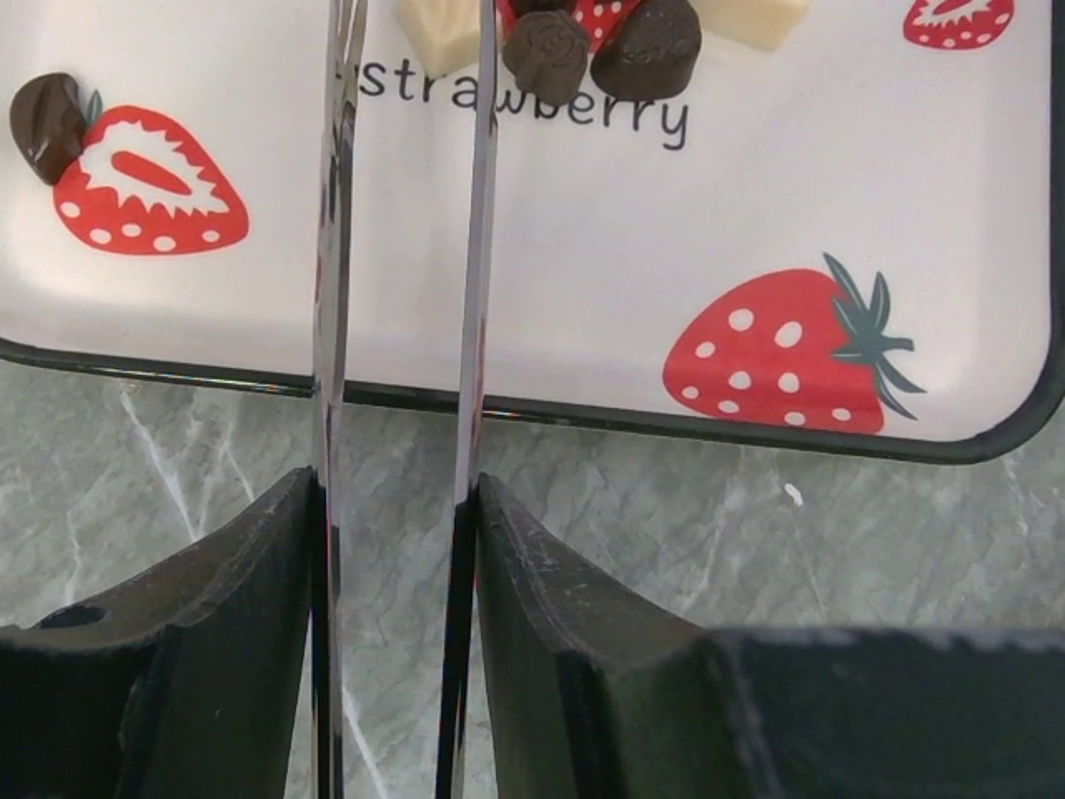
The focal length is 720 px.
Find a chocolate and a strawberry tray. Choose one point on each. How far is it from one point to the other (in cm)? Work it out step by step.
Chocolate: pixel (648, 54), depth ≈ 22.2 cm
Strawberry tray: pixel (784, 240), depth ≈ 23.4 cm
Offset in the image plane ≈ 7.3 cm
Depth offset = 23.4 − 22.2 = 1.2 cm
Straight-line distance = √(offset in the image plane² + depth offset²) = √(7.3² + 1.2²) = 7.4 cm
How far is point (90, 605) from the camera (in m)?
0.080
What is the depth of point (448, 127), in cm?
22.9
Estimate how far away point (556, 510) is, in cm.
22.3
